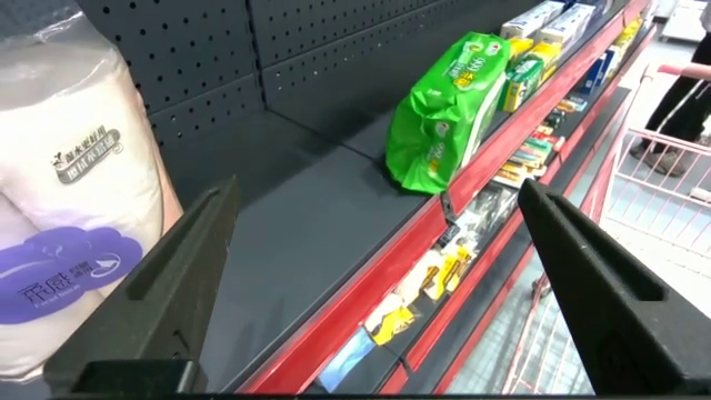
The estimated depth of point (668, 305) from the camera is 8 centimetres.
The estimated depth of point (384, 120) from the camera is 51 centimetres.
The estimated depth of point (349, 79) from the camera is 61 centimetres.
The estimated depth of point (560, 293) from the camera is 10 centimetres.
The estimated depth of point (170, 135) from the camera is 45 centimetres.
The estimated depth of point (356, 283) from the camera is 32 centimetres.
